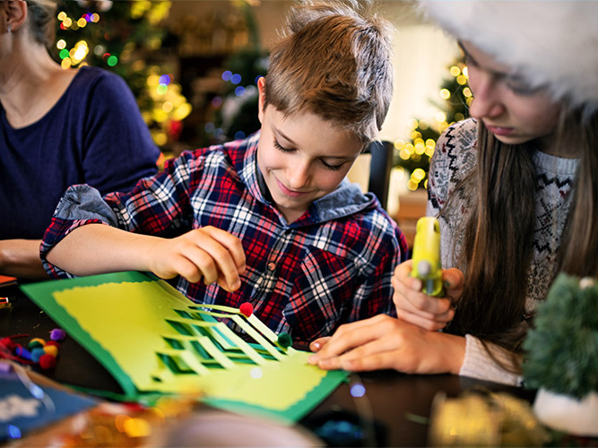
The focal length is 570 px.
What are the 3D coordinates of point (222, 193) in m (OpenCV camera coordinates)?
(-0.16, -0.06, 1.20)

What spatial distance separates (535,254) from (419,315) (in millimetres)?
386

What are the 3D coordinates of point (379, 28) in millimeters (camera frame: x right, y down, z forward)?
(164, -398, 1156)

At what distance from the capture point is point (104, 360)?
62cm

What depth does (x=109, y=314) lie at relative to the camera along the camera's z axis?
699 millimetres

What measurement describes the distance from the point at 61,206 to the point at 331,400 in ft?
2.20

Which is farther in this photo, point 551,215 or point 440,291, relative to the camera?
point 551,215

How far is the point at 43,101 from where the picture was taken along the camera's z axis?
146cm

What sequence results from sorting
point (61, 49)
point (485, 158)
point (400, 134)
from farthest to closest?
point (400, 134) > point (61, 49) > point (485, 158)

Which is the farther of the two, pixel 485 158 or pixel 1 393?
pixel 485 158

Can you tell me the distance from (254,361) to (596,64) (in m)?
0.54

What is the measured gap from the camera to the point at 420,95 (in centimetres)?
448

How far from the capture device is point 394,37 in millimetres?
1204

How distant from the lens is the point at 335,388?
0.64 metres

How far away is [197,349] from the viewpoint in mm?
719

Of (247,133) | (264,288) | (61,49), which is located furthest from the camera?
(247,133)

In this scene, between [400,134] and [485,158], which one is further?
[400,134]

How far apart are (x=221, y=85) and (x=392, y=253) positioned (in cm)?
486

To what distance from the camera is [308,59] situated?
42.4 inches

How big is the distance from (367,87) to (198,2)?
18.6ft

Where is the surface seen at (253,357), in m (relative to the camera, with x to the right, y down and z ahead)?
(-0.06, 0.17, 0.72)

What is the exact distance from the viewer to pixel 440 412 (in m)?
0.54

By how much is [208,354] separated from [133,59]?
3.65 m
